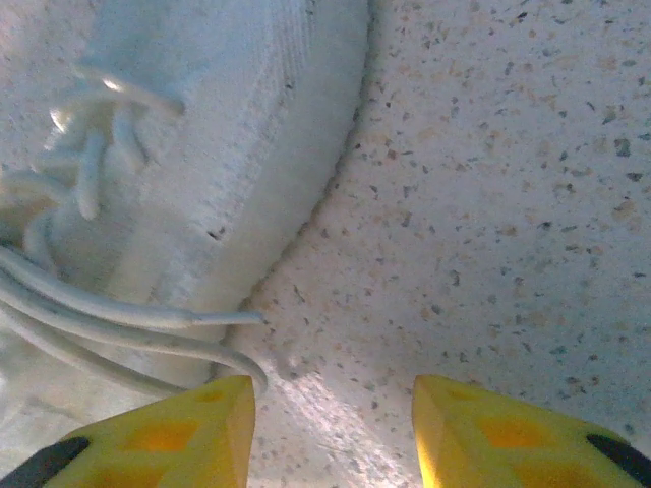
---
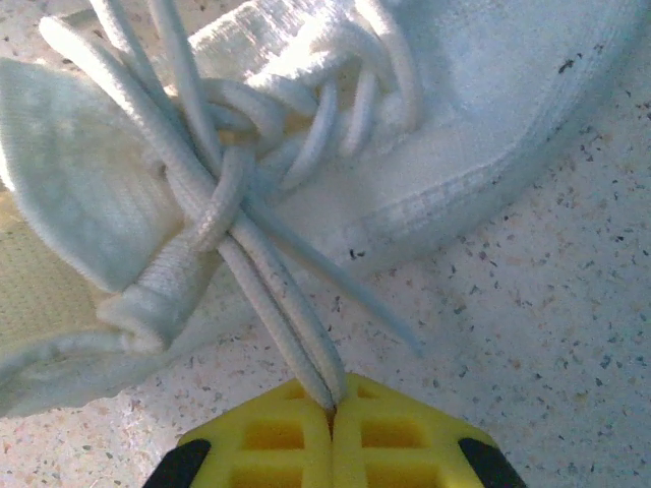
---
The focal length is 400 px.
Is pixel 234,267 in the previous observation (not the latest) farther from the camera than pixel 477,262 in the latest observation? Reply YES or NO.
NO
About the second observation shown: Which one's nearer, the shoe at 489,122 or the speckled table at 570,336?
shoe
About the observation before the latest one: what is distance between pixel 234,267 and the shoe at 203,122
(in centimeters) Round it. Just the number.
4
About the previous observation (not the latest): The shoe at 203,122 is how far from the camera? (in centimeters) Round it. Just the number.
11
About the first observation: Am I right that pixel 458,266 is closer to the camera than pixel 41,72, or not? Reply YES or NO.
YES
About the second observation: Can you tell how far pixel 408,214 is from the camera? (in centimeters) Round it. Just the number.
11
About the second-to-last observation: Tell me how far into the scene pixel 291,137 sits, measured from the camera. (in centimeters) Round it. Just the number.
11
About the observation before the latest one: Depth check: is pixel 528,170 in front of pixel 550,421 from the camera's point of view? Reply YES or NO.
NO
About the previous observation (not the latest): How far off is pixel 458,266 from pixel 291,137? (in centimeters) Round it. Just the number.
6
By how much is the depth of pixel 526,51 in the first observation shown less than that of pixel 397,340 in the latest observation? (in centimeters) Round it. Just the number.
3
